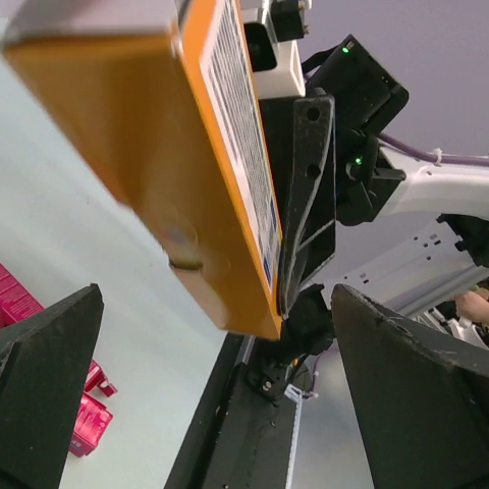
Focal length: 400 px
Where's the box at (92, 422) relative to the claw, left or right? Left
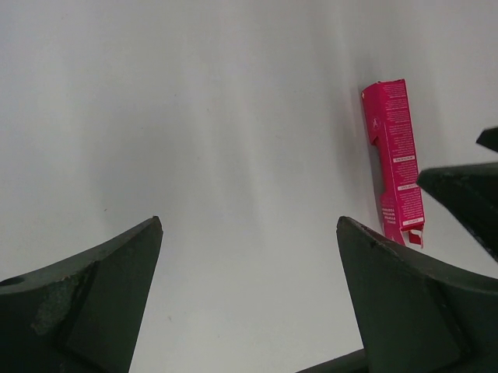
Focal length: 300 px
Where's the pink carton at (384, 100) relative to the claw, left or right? Right
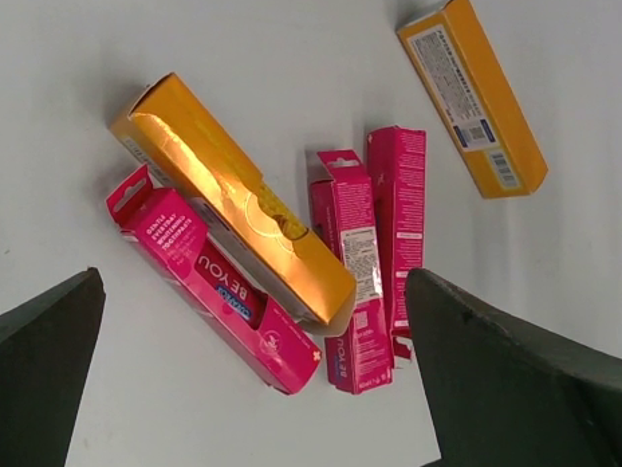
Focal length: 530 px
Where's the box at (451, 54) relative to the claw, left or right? Right
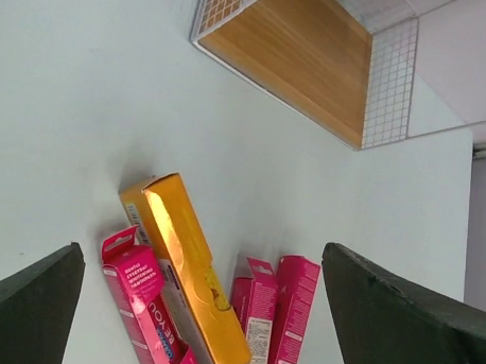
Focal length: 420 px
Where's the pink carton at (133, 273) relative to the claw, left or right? Left
